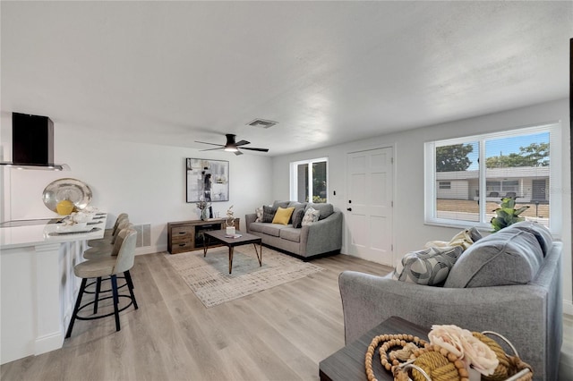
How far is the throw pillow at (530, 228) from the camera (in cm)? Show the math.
Edge pixels: (508, 226), (547, 254)
Actual size ~ 36.2 cm
Size in pixels = sqrt((547 - 508)**2 + (254 - 226)**2) = 48 px
Focal length ~ 240 px
Depth = focal length * actual size / size in pixels = 240 * 36.2 / 48 = 181.0 cm
